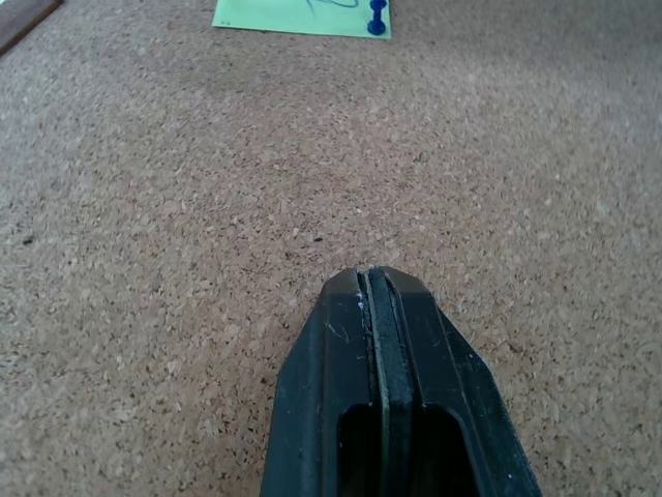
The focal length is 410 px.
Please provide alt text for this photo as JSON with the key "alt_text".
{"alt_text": "A dark gripper in front of a brown cork board, with a green note and a blue pushpin at the top edge."}
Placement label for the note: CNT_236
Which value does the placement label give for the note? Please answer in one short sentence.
The placement label gives the value CNT_236.
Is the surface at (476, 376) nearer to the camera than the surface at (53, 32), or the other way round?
surface at (476, 376)
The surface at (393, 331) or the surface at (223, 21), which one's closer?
surface at (393, 331)
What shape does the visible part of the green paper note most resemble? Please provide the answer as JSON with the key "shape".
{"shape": "rectangle"}
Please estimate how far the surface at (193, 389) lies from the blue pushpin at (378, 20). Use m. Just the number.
0.155
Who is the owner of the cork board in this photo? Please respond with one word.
Unknown
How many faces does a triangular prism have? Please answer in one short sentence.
A triangular prism has five faces.
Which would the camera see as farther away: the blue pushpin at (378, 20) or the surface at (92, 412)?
blue pushpin at (378, 20)
